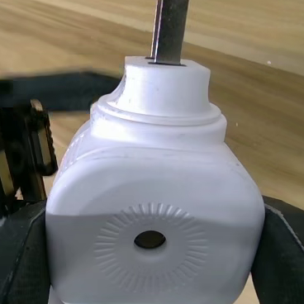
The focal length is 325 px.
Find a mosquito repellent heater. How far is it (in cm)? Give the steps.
Location: (153, 231)
Edge pixels: (76, 134), (263, 202)
Span in pixels = √((263 − 76)² + (202 − 134)²) = 199 px
True span ≈ 5.2 cm
Depth = focal length × true span ÷ span in pixels = 325 × 5.2 ÷ 199 = 8.5 cm
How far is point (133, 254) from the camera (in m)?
0.085
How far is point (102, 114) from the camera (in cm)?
8.3
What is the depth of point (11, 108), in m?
0.135
